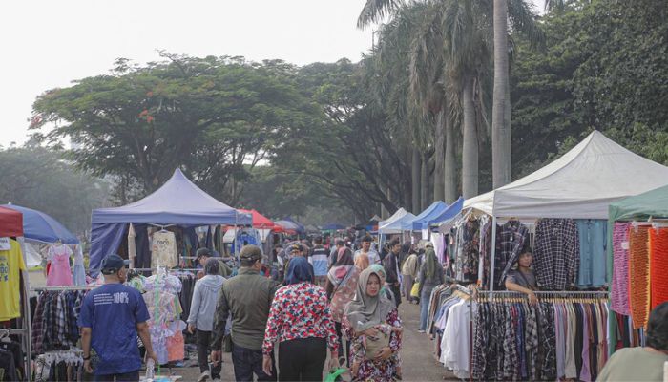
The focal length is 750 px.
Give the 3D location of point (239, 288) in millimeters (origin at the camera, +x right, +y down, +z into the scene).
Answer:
(-902, 929, 7137)

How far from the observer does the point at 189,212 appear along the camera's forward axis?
1405 cm

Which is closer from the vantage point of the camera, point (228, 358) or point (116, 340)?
point (116, 340)

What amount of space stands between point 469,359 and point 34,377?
5492 millimetres

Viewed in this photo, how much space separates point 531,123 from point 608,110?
659cm

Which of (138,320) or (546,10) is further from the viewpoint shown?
(546,10)

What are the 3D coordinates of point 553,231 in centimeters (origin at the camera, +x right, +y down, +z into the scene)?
(296, 55, 1015)

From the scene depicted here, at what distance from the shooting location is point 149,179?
34250 mm

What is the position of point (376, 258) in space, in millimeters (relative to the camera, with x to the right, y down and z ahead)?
(927, 1469, 16406)

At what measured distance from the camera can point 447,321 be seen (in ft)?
33.8

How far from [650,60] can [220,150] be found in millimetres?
23843

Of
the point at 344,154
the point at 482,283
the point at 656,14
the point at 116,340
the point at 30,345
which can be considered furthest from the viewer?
the point at 344,154

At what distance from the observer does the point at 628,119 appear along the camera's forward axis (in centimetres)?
2155

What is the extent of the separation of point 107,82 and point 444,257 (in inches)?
796

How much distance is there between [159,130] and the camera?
33.9m

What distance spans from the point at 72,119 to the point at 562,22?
21.0 metres

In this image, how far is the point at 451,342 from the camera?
9.94 metres

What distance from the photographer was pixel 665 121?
813 inches

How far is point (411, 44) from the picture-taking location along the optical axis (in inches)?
963

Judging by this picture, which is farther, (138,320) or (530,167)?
(530,167)

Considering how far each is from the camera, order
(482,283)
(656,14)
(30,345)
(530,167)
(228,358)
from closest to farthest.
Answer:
(30,345) < (482,283) < (228,358) < (656,14) < (530,167)

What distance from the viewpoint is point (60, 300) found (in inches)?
371

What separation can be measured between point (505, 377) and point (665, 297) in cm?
323
